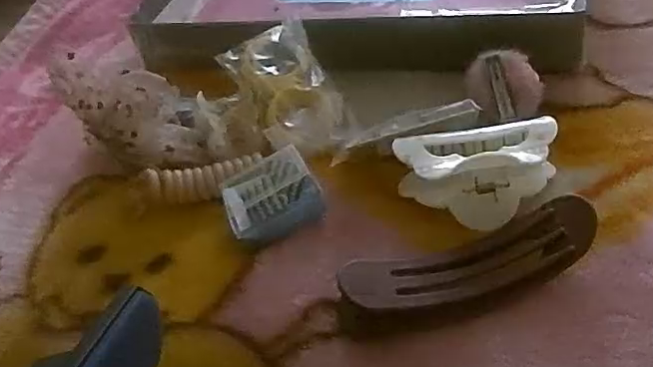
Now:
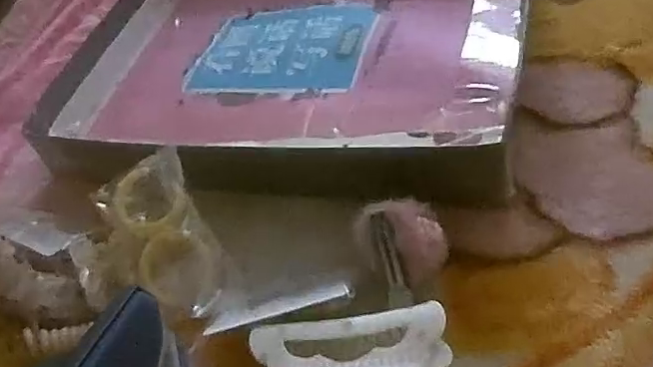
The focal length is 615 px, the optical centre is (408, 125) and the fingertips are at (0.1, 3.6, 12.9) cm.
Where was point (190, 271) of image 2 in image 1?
[315, 115]
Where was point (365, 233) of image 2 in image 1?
[480, 74]
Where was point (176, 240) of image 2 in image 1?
[303, 90]
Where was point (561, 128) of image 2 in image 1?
[612, 27]
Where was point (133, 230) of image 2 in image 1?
[263, 82]
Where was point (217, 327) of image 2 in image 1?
[356, 144]
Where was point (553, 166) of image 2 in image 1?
[610, 50]
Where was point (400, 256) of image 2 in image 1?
[510, 91]
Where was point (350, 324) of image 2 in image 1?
[480, 132]
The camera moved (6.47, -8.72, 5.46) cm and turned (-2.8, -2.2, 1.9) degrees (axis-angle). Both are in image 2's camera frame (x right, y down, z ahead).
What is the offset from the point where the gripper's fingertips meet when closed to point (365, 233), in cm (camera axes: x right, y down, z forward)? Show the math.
In image 1: (480, 74)
Lens distortion: small
Corrected for the turn = (480, 74) rotated by (2.8, 2.2, -1.9) degrees = (502, 40)
Shift in y = 40 - 233 = -193 px
Pixels from centre = 40 - 125 = -85 px
Depth = (focal length × move down - pixels from centre × move ahead) / shift = (615 × (-8.72) - (-85) × 5.46) / (-193) = (-5362.8 - (-464.1)) / (-193) = -4898.7 / (-193) = 25.4 cm
Right of the camera = (x - centre x) × depth / focal length = (365 - 408) × 25.4 / 615 = -1.8 cm
Down from the camera = (y - centre y) × depth / focal length = (233 - 125) × 25.4 / 615 = 4.5 cm
From the fingertips = (right, down, depth) - fingertips = (-1.8, 4.5, 25.4) - (0.1, 3.6, 12.9) = (-1.9, 0.9, 12.5) cm
If I closed now, would that point be between the fingertips? no
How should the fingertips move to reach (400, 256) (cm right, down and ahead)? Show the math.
In image 1: (510, 91)
Lens distortion: small
Corrected for the turn = (510, 91) rotated by (2.8, 2.2, -1.9) degrees = (533, 57)
Shift in y = 57 - 256 = -199 px
Pixels from centre = 57 - 125 = -68 px
Depth = (focal length × move down - pixels from centre × move ahead) / shift = (615 × (-8.72) - (-68) × 5.46) / (-199) = (-5362.8 - (-371.28)) / (-199) = -4991.52 / (-199) = 25.1 cm
Right of the camera = (x - centre x) × depth / focal length = (400 - 408) × 25.1 / 615 = -0.3 cm
Down from the camera = (y - centre y) × depth / focal length = (256 - 125) × 25.1 / 615 = 5.3 cm
From the fingertips = (right, down, depth) - fingertips = (-0.3, 5.3, 25.1) - (0.1, 3.6, 12.9) = (-0.4, 1.7, 12.2) cm
If I closed now, would that point be between the fingertips? no
